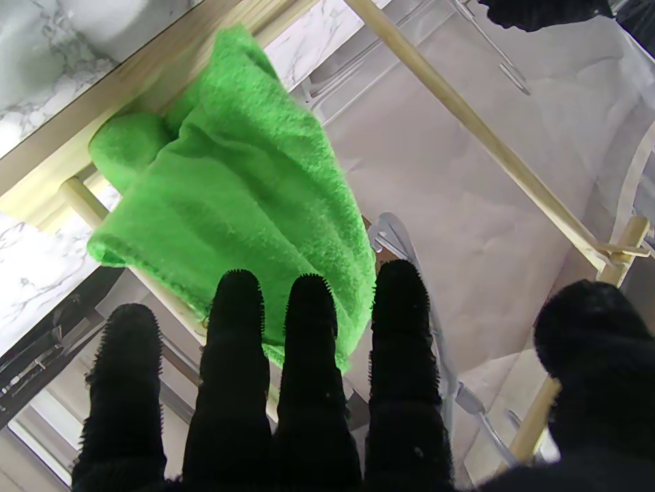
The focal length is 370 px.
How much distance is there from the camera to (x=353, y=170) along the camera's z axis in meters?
0.579

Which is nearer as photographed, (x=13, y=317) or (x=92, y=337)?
(x=13, y=317)

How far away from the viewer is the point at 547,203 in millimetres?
325

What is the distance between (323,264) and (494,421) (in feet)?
1.593

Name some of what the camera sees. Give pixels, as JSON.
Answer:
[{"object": "towel", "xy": [242, 190]}]

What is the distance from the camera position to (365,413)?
19.02 inches

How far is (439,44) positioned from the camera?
2.395ft

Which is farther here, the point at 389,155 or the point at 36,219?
the point at 389,155

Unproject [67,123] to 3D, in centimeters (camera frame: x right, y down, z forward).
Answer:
(-14.2, -6.7, 19.7)

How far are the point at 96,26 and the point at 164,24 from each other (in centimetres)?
4.9

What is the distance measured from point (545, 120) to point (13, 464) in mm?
1023

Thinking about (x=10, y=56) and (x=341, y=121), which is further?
(x=341, y=121)

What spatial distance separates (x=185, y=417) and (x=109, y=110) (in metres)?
0.364

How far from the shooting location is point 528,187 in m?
0.324

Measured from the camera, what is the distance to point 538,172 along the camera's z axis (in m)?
0.724

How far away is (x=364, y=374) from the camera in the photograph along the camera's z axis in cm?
49.8

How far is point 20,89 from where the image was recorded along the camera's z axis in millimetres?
166

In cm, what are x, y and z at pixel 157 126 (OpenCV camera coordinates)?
(-10.8, -7.5, 23.3)
